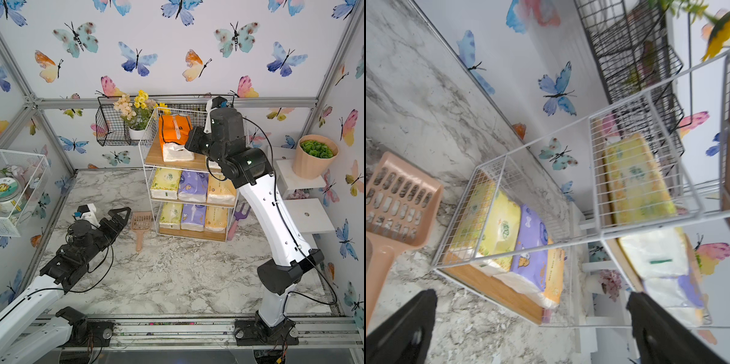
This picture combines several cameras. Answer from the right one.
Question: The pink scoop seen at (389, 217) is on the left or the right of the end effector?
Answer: left

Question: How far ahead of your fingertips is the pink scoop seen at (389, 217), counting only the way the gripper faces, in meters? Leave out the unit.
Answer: 0.148

